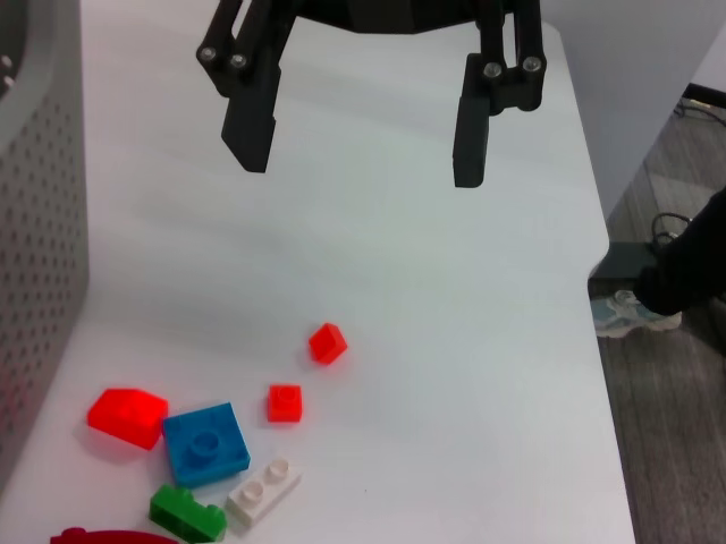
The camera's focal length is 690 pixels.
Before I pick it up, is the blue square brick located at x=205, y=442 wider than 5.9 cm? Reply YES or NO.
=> NO
